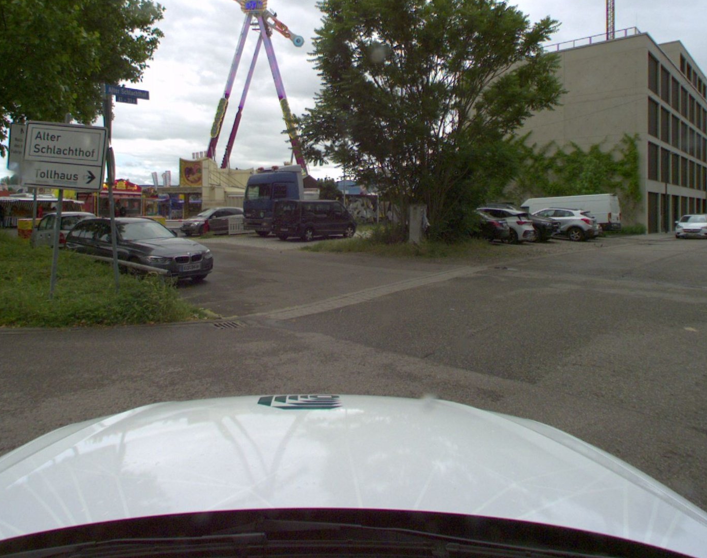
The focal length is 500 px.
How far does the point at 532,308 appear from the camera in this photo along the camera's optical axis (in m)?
8.34

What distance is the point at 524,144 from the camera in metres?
42.8

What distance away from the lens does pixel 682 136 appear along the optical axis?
48523 millimetres

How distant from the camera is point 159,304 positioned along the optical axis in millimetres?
7323

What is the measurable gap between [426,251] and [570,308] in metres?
7.98

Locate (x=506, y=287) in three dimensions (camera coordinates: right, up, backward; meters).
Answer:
(2.86, -0.11, -10.14)

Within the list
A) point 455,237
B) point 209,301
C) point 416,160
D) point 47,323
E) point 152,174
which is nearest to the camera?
point 47,323

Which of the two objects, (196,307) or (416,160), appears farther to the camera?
(416,160)

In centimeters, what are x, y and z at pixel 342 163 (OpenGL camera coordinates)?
(-44, 417, -1799)

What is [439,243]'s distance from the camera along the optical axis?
1734 centimetres

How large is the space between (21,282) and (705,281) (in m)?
13.0

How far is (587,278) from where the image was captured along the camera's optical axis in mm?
11393

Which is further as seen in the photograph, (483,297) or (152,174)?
(152,174)

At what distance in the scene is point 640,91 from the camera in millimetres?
37353

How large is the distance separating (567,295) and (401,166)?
9.09 meters

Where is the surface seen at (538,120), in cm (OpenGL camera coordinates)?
(1505, 1301, -4188)

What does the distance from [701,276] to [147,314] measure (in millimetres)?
11707

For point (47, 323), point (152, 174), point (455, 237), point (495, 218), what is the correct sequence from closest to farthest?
point (47, 323), point (455, 237), point (495, 218), point (152, 174)

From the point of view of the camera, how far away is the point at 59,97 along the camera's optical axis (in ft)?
33.6

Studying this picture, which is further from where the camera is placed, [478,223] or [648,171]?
[648,171]

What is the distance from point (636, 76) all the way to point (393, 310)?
3833 centimetres

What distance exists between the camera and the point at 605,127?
39067 millimetres

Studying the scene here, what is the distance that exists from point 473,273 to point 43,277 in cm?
895
